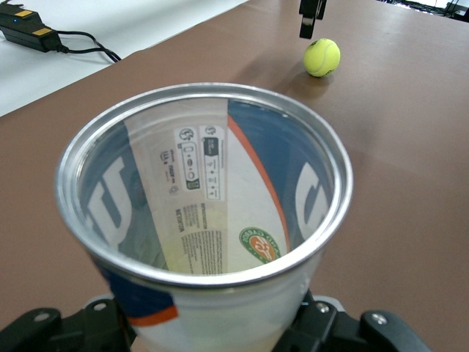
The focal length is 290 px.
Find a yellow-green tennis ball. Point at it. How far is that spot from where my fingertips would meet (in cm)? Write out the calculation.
Where the fingertips would meet: at (218, 286), depth ≈ 16.4 cm
Yellow-green tennis ball: at (321, 58), depth ≈ 50.5 cm
Ahead = object depth − fingertip depth = 50.5 − 16.4 = 34.1 cm
Right of the fingertips ≈ 16.1 cm
Down from the fingertips ≈ -27.8 cm
Total distance = √(ahead² + right² + down²) = √(34.1² + 16.1² + (-27.8)²) = 46.8 cm
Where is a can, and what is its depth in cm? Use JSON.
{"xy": [204, 193], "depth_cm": 16.0}
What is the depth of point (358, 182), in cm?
36.6
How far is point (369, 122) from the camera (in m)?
0.457
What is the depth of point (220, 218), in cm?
16.9
